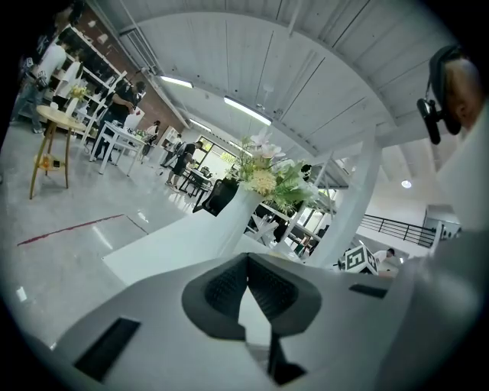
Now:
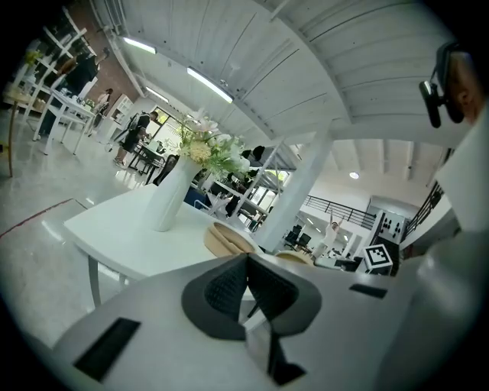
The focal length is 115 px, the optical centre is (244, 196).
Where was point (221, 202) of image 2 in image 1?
[269, 226]
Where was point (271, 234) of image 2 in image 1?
[324, 261]
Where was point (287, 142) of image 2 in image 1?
[334, 157]
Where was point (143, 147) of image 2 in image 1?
[191, 172]
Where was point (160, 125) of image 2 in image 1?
[206, 152]
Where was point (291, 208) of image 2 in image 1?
[347, 232]
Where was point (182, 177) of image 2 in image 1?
[243, 210]
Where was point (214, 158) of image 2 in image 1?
[280, 188]
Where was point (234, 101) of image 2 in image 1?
[273, 123]
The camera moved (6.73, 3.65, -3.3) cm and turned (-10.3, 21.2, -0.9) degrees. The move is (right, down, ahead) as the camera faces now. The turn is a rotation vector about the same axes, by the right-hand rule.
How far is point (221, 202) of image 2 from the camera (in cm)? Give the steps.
Same point in image 1: (269, 226)
Lens distortion: small
Corrected for the turn = (269, 226) rotated by (10.3, -21.2, 0.9) degrees = (225, 204)
Parallax in x = 225 - 221 = 4 px, too small to triangulate
Depth ~ 149.4 cm
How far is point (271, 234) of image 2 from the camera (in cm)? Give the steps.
Same point in image 1: (324, 261)
Lens distortion: too large to triangulate
Depth ~ 136.1 cm
